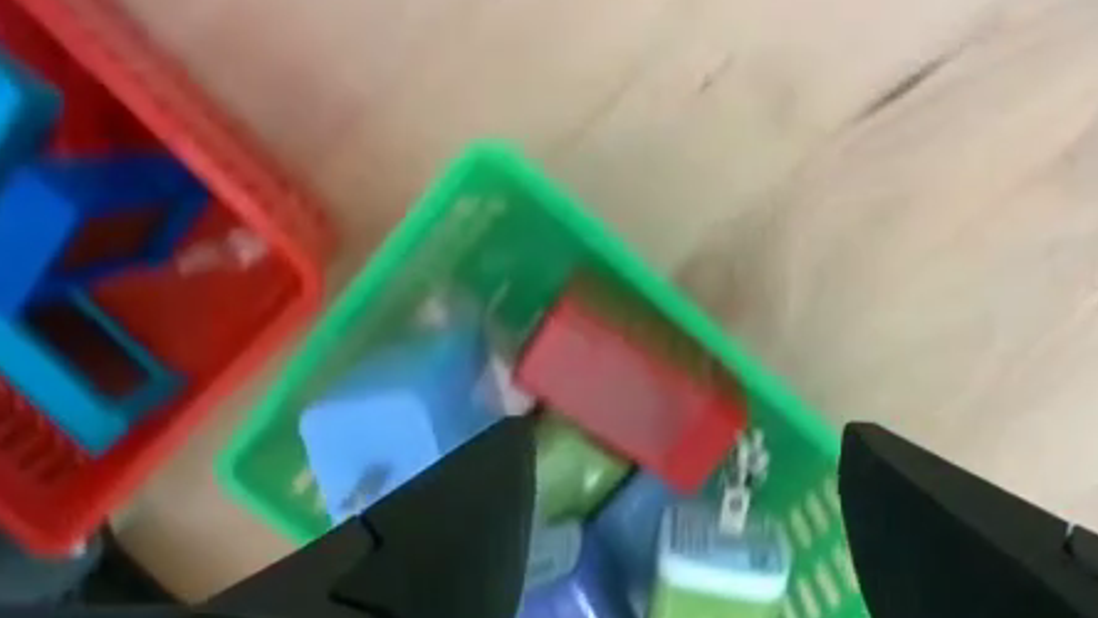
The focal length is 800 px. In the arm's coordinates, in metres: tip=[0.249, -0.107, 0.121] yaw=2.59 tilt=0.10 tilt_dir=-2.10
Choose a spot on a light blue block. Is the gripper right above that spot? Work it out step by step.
Light blue block: at (387, 426)
Spot straight below the gripper: (656, 315)
Offset right in the image ≈ -0.056 m
Offset up in the image ≈ -0.017 m
Image right, in the arm's axes = (cos(yaw), sin(yaw)) = (cos(2.59), sin(2.59)) = (-0.852, 0.524)
Image up, in the arm's axes = (-sin(yaw), cos(yaw)) = (-0.524, -0.852)
Move = offset right × image right + offset up × image up = -0.056 × (-0.852, 0.524) + (-0.017) × (-0.524, -0.852) = (0.057, -0.015) m
Goal = tip + move = (0.249, -0.107) + (0.057, -0.015) = (0.306, -0.122) m
Length of the move = √(0.057² + (-0.015)²) = 0.059 m
Lined up (within 0.02 m)? 0.059 ≥ 0.02, so no
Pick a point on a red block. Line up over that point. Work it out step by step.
Red block: at (629, 389)
Spot straight below the gripper: (656, 315)
Offset right in the image ≈ -0.006 m
Offset up in the image ≈ -0.021 m
Image right, in the arm's axes = (cos(yaw), sin(yaw)) = (cos(2.59), sin(2.59)) = (-0.852, 0.524)
Image up, in the arm's axes = (-sin(yaw), cos(yaw)) = (-0.524, -0.852)
Move = offset right × image right + offset up × image up = -0.006 × (-0.852, 0.524) + (-0.021) × (-0.524, -0.852) = (0.016, 0.015) m
Goal = tip + move = (0.249, -0.107) + (0.016, 0.015) = (0.265, -0.092) m
Length of the move = √(0.016² + 0.015²) = 0.022 m
Lined up before the move (within 0.02 m)? 0.022 ≥ 0.02, so no
